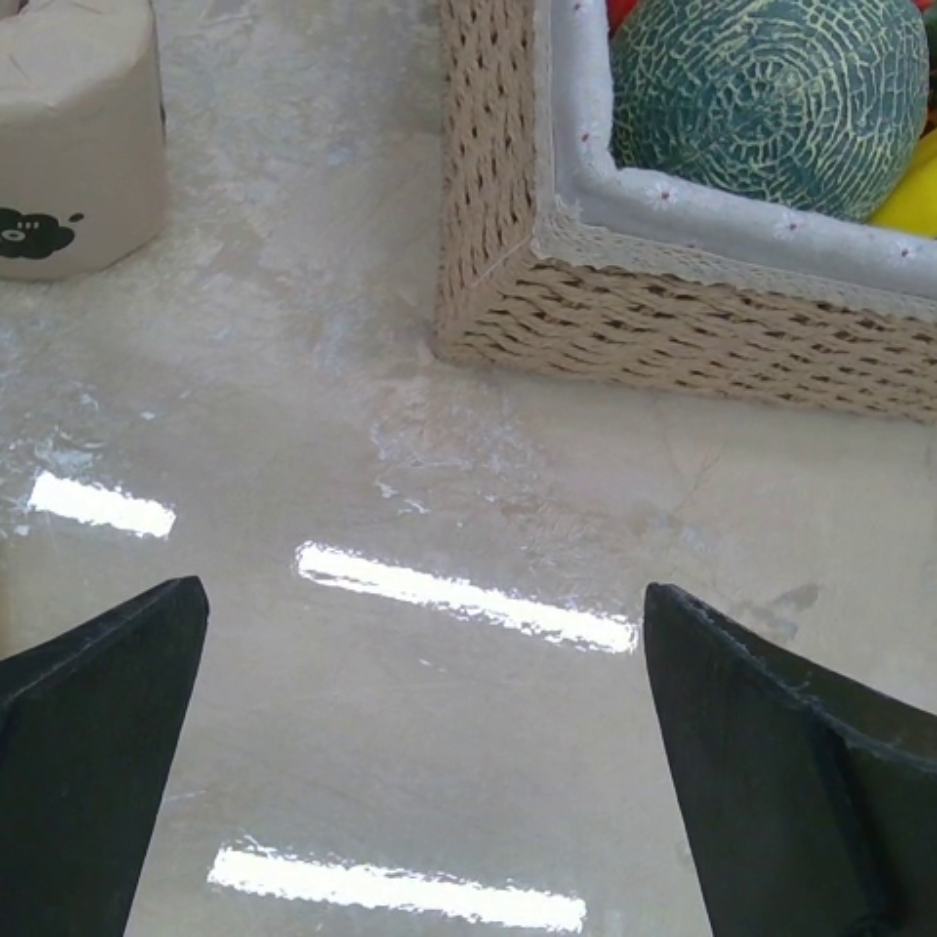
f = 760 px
The horizontal direction the basket at (x=703, y=330) must move in the image to reach the tan roll is left.
Considering only the image's vertical axis, the way the basket at (x=703, y=330) lies from the tan roll is down.
